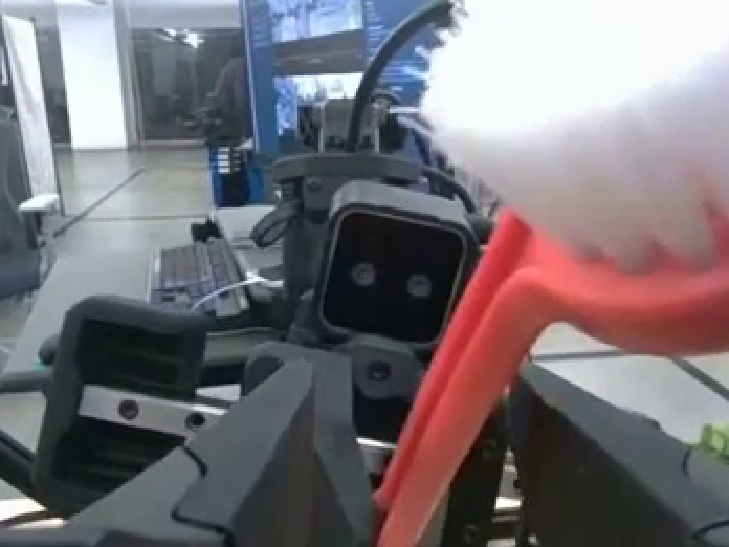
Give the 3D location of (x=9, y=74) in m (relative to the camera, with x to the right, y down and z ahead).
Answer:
(-1.869, -1.046, 3.510)

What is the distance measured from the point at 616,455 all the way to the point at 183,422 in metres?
0.182

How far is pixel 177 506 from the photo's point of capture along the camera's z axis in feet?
0.203

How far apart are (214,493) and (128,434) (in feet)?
0.585

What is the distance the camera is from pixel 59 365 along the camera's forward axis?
22.0 cm

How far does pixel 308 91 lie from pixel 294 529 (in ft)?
3.423

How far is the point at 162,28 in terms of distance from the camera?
4605 millimetres

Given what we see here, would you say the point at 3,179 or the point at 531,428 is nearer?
the point at 531,428

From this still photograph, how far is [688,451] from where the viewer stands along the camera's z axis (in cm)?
7.5

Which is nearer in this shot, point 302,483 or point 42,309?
point 302,483

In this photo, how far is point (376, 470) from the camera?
0.203 m

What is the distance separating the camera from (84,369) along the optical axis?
222 mm

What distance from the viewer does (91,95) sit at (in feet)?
15.292

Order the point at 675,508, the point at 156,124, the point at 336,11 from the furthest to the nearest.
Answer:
the point at 156,124
the point at 336,11
the point at 675,508

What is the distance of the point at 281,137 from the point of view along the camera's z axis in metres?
1.233

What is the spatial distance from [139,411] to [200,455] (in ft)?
0.550

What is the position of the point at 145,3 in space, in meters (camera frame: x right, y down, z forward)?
(-1.487, -1.832, 4.554)

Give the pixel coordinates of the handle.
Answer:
(426, 460)
